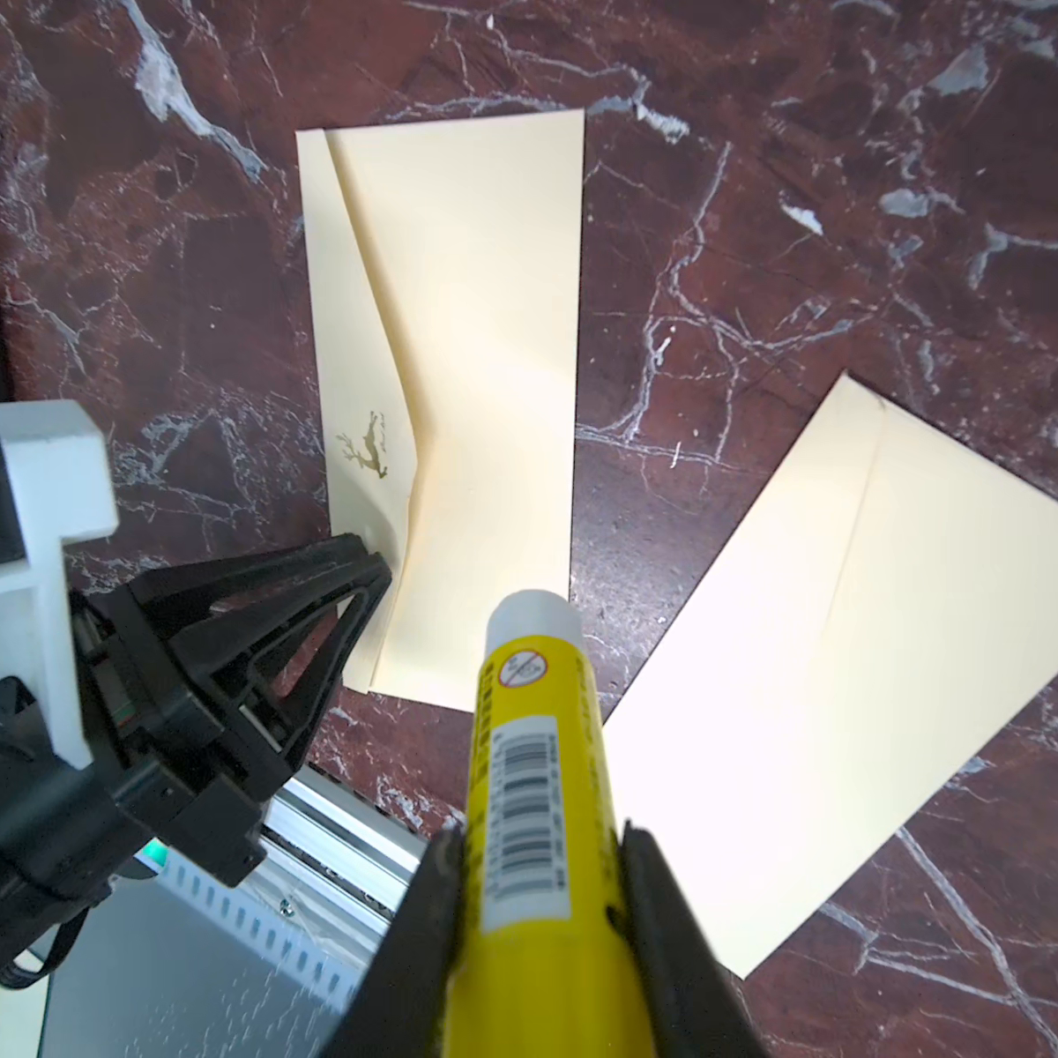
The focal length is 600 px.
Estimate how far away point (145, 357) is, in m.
0.271
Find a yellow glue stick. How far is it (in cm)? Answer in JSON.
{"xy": [543, 986], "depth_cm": 6.5}
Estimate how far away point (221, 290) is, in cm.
25.1
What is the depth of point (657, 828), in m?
0.255
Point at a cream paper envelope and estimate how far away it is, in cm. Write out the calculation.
Position in the image: (901, 592)
Edge pixels: (726, 544), (953, 774)
Size in the image = √((953 - 726)² + (774 - 544)²) = 323 px
Real size ≈ 11.3 cm
Distance = focal length · real size / size in the image = 600 · 11.3 / 323 = 21.0 cm
